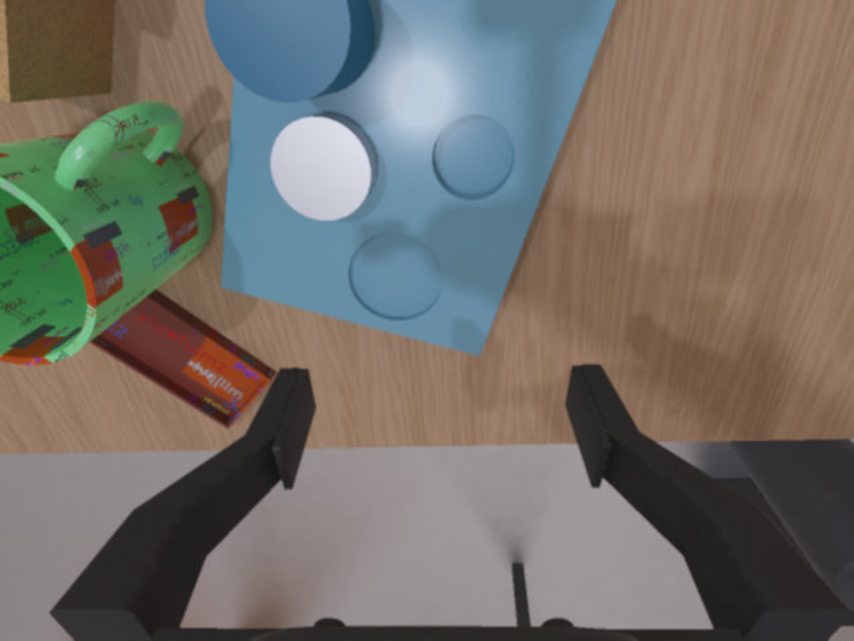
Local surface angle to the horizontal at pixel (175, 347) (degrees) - 0 degrees
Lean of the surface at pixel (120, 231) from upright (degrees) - 1 degree
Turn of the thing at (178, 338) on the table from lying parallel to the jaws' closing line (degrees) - 42 degrees
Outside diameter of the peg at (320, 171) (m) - 0.05 m
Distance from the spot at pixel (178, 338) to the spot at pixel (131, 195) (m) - 0.13 m
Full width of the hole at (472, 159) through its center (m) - 0.04 m
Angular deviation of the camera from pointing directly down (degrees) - 29 degrees
